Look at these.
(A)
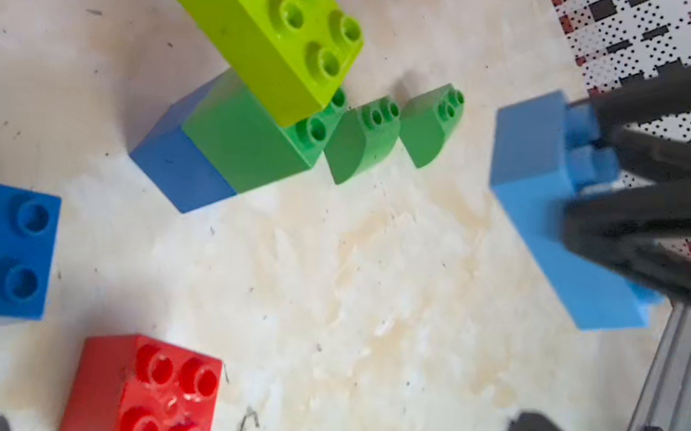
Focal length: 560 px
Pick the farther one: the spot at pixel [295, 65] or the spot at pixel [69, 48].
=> the spot at pixel [69, 48]
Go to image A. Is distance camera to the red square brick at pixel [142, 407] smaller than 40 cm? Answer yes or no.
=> Yes
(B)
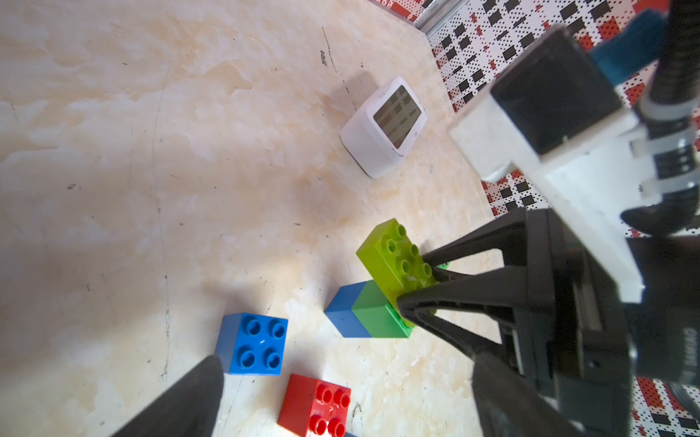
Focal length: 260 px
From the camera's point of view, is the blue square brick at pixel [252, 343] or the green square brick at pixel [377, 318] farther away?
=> The green square brick.
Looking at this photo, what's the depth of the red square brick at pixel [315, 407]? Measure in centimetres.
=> Looks like 17.2 cm.
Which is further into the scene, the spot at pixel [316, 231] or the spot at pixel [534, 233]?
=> The spot at pixel [316, 231] sits farther back.
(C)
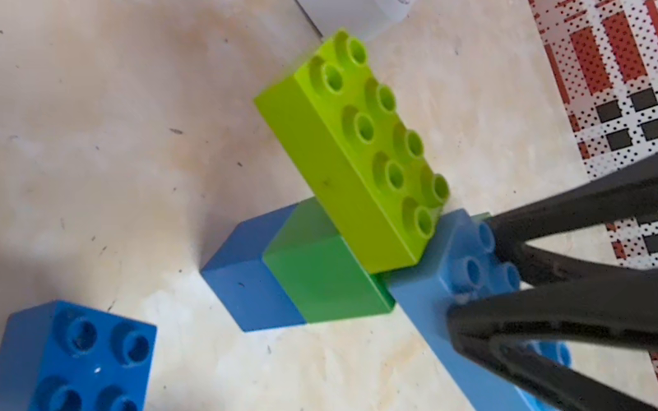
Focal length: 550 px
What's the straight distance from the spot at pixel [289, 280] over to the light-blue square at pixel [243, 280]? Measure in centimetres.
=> Roughly 2.2 cm.
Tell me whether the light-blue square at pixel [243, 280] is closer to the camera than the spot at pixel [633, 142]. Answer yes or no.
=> Yes
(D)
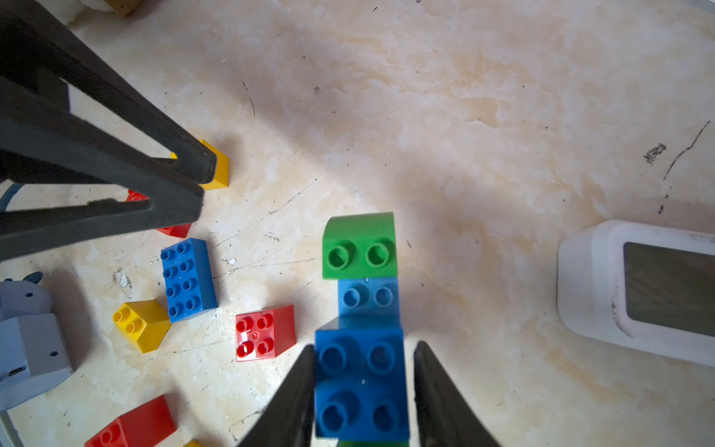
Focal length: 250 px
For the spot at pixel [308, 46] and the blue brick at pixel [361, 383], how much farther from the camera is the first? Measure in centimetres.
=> About 20.1 cm.
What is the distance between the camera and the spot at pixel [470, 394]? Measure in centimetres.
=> Approximately 19.5 cm.
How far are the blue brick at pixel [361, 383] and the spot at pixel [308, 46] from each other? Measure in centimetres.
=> Estimated: 31.5 cm.
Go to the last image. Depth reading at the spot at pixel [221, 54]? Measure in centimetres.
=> Estimated at 29.8 cm.
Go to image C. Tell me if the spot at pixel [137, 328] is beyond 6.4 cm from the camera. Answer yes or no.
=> Yes
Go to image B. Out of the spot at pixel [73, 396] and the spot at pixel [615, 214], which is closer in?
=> The spot at pixel [615, 214] is closer to the camera.
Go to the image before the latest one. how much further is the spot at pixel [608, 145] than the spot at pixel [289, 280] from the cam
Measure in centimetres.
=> Just about 43.6 cm.
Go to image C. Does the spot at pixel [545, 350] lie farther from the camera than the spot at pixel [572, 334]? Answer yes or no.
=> Yes
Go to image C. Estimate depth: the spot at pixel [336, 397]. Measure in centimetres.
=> About 26.6 cm.
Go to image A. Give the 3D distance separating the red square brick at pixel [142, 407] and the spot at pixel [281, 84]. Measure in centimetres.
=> That's roughly 9.4 cm.
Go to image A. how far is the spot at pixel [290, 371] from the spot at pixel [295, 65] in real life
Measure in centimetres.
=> Somewhere around 14.5 cm.
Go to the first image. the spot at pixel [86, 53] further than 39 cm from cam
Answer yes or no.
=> No
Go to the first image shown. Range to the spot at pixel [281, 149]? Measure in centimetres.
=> Somewhere near 17.1 cm.
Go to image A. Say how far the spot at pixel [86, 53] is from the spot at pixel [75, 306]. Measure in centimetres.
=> I get 8.9 cm.
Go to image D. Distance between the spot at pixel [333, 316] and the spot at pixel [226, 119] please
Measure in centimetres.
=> About 22.9 cm.
